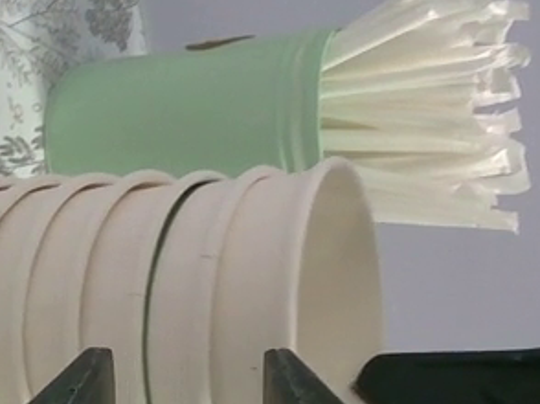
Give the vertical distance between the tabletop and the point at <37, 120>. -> 0.000 m
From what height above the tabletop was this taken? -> 0.269 m
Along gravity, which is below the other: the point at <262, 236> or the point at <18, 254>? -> The point at <18, 254>
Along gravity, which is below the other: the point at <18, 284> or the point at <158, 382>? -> The point at <18, 284>
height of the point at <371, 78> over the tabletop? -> 0.171 m
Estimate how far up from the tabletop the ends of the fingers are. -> 0.201 m
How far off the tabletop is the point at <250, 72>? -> 0.119 m
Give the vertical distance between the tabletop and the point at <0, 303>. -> 0.140 m
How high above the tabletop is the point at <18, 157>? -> 0.000 m
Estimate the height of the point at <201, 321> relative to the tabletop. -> 0.193 m
